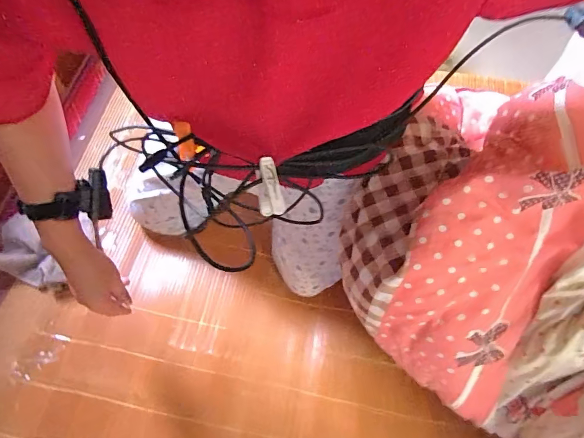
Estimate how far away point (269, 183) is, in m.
0.37
